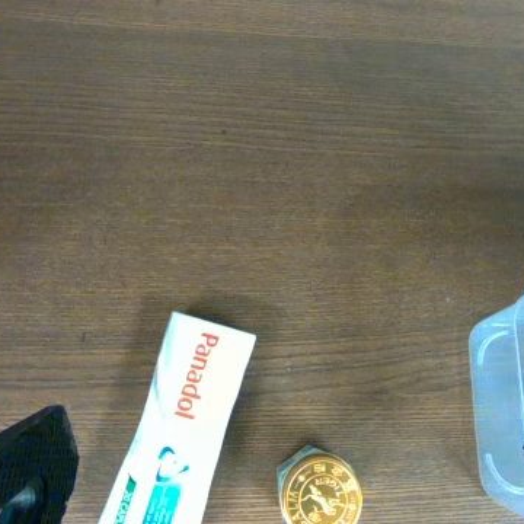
### Quick one: fingertip distance to the small gold-lidded jar? Roughly is fine.
15 cm

